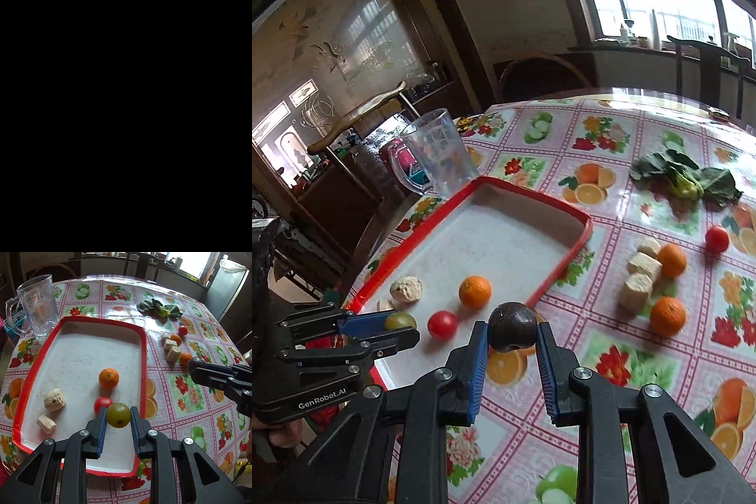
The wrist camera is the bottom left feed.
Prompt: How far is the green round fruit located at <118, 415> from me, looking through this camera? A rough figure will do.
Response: The green round fruit located at <118, 415> sits about 11 cm away.

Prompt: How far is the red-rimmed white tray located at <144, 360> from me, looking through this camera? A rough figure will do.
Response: The red-rimmed white tray located at <144, 360> sits about 23 cm away.

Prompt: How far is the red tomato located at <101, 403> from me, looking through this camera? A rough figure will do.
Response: The red tomato located at <101, 403> sits about 17 cm away.

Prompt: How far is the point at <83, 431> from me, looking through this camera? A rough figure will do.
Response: The point at <83, 431> sits about 8 cm away.

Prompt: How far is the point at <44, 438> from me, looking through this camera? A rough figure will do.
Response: The point at <44, 438> sits about 14 cm away.

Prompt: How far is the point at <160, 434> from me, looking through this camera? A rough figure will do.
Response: The point at <160, 434> sits about 8 cm away.

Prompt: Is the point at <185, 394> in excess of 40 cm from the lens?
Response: no

